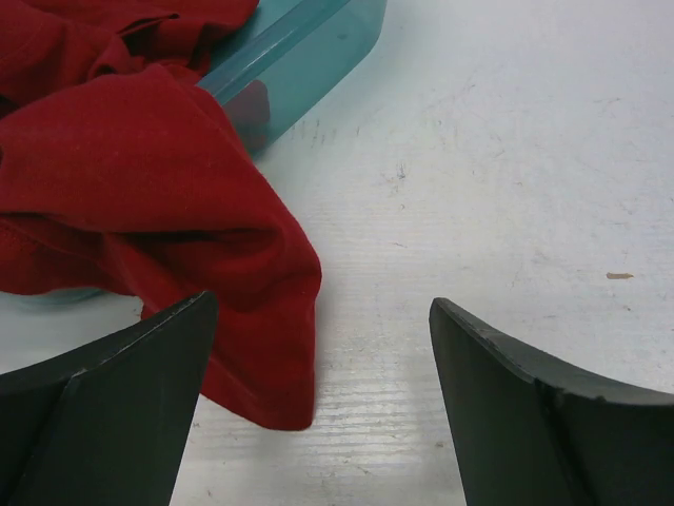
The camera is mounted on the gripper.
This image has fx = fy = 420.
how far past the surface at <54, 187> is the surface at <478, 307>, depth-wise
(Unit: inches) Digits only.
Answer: 2.6
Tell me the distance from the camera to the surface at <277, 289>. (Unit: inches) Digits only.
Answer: 6.7
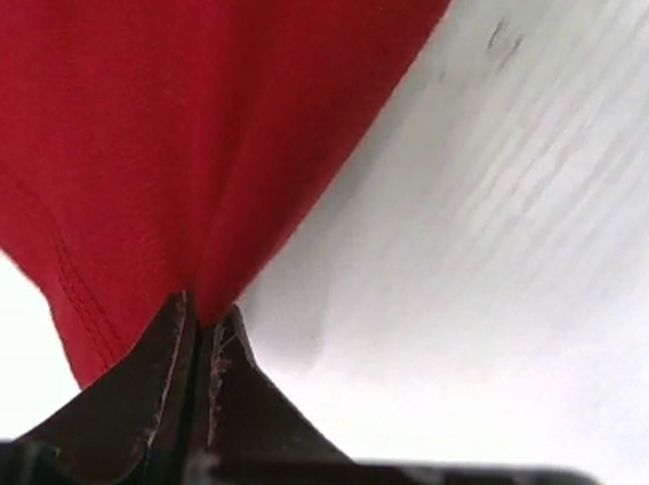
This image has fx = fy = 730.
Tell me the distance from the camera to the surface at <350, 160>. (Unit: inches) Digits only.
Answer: 6.4
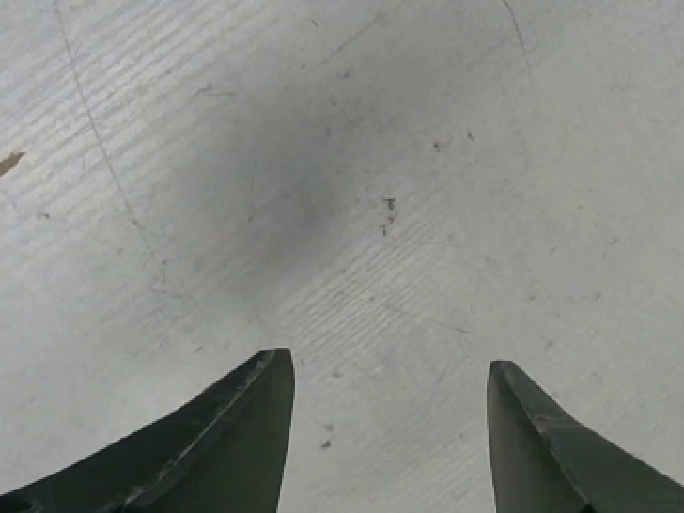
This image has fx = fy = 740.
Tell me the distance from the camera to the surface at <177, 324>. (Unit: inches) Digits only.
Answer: 9.3
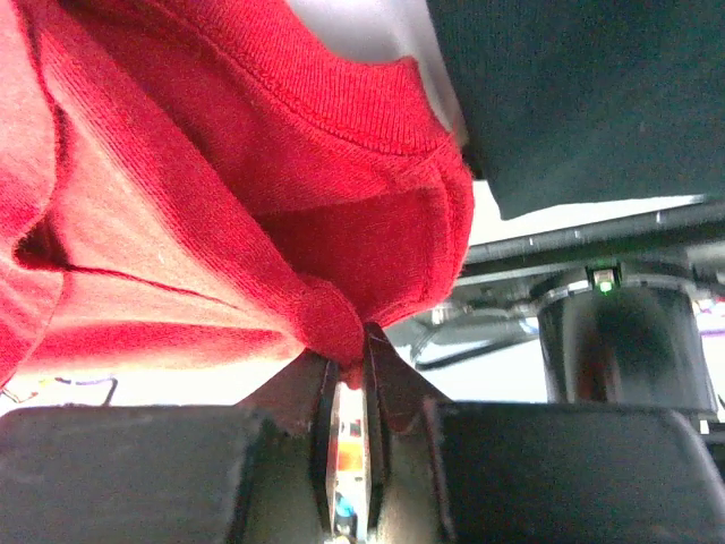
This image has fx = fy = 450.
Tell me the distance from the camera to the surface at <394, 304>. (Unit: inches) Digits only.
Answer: 5.4
